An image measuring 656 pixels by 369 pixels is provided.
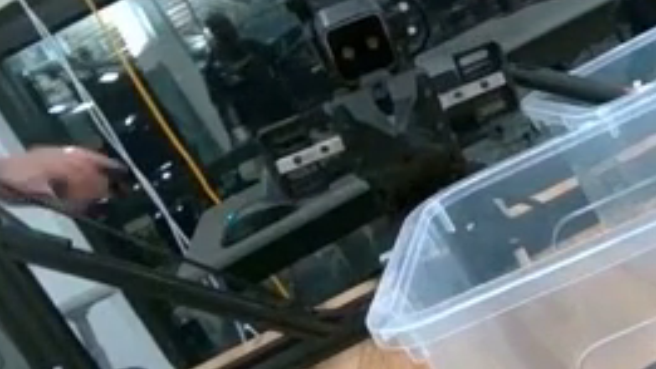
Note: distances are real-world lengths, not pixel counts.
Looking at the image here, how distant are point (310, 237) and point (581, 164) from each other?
87.9 cm

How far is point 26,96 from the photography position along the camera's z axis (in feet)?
13.272

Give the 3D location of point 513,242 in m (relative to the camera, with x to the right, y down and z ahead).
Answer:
(0.102, 0.031, 0.436)

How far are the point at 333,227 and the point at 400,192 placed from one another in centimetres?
56.3

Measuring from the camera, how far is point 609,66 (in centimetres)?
56.1

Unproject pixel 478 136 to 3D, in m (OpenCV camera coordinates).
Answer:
(0.113, -0.036, 0.602)

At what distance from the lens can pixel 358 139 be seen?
0.581 meters

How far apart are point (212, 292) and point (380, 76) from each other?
11.70 inches

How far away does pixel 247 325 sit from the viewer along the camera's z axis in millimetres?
791

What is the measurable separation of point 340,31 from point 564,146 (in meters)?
0.229

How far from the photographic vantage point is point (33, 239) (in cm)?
77.2

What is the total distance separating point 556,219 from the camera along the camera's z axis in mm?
430

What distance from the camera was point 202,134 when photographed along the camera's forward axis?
159.75 inches

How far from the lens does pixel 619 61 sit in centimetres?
56.2

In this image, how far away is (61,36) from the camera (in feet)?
13.103

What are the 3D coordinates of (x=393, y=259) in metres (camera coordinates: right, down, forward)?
(0.030, 0.034, 0.361)

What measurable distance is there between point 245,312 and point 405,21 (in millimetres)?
325
